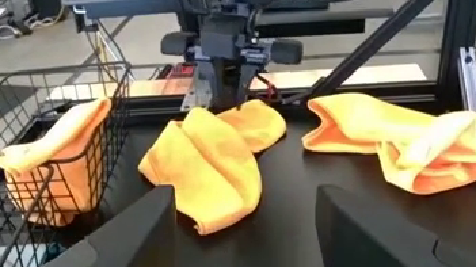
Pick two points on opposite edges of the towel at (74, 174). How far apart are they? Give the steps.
Actual span: about 11.4 cm
Opposite edges: (48, 130), (93, 207)
Apparent span = sqrt((93 - 48)^2 + (207 - 130)^2) = 89 px
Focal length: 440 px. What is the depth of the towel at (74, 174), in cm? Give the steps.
Distance from the camera = focal length * actual span / apparent span = 440 * 11.4 / 89 = 56.4 cm
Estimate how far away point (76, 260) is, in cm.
6.6
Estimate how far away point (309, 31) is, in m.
1.030
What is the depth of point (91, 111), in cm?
54.6
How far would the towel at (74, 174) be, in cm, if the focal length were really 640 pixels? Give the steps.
Distance from the camera = focal length * actual span / apparent span = 640 * 11.4 / 89 = 82.0 cm
